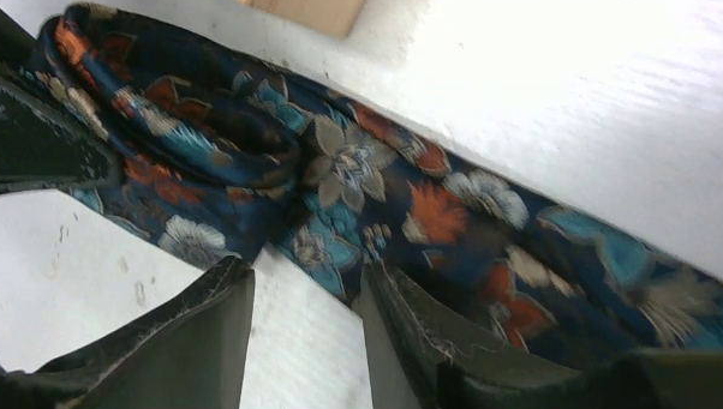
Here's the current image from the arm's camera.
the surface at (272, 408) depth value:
20.5 cm.
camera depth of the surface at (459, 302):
15.3 cm.
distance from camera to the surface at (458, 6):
15.8 cm.
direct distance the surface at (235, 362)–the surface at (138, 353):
5.3 cm.
